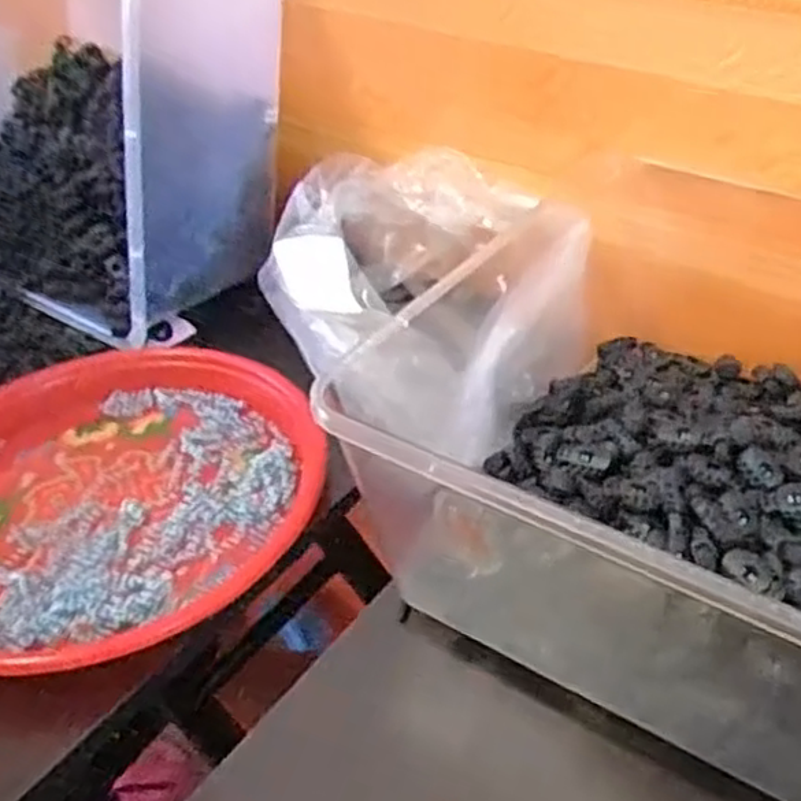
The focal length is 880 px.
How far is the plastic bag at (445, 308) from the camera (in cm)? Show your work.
Endpoints: (258, 281), (585, 281)
Physical size ≈ 21.5 cm
Size in the image = 585 − 258 = 327 px
Depth = focal length × physical size ÷ size in the image = 880 × 21.5 ÷ 327 = 57.9 cm
